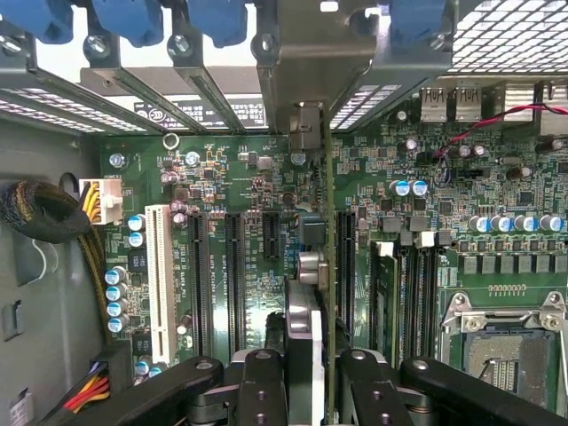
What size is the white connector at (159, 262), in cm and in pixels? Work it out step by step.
Physical size ≈ 8.4 cm
Edge pixels: (157, 205), (165, 361)
Size in the image = sqrt((165 - 157)^2 + (361 - 205)^2) = 156 px
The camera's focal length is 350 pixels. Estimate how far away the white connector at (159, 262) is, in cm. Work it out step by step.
Distance from the camera = focal length * physical size / size in the image = 350 * 8.4 / 156 = 18.8 cm
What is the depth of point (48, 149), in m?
0.160
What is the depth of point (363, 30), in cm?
8.1
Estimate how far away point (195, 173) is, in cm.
19.2
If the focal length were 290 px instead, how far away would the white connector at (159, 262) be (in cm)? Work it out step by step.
Distance from the camera = focal length * physical size / size in the image = 290 * 8.4 / 156 = 15.6 cm
